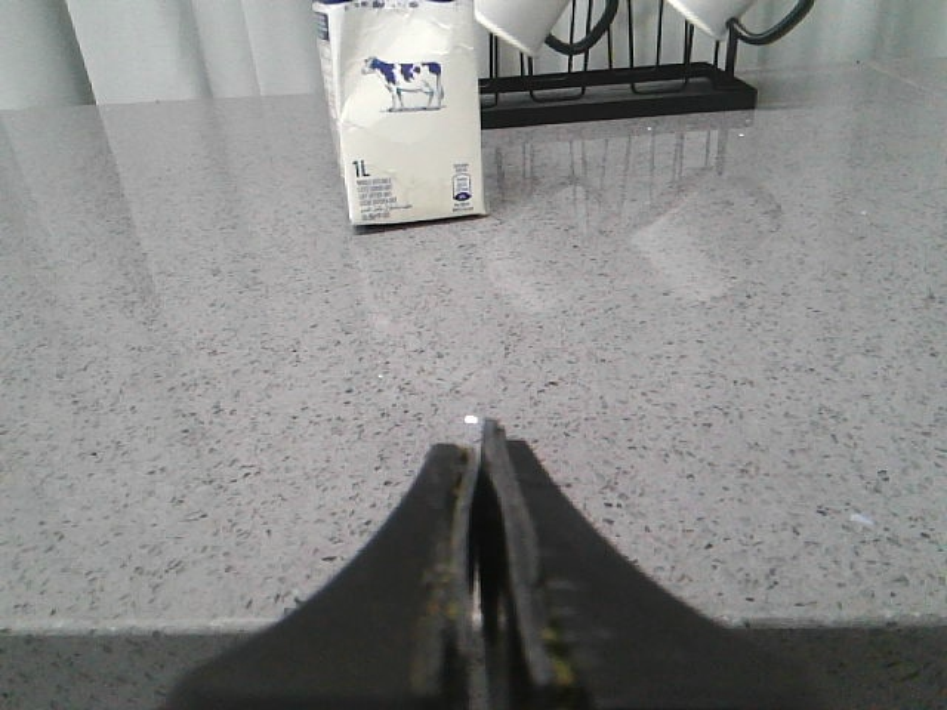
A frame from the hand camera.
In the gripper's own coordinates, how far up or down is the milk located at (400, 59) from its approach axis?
Jog 6.8 cm up.

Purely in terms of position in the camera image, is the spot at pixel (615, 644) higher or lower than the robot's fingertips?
The spot at pixel (615, 644) is lower in the camera image.

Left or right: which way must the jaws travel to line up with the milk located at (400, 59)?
Pretty sure it's left.

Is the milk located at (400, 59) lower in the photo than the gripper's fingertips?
No.

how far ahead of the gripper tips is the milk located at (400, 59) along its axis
Something like 28.1 cm.

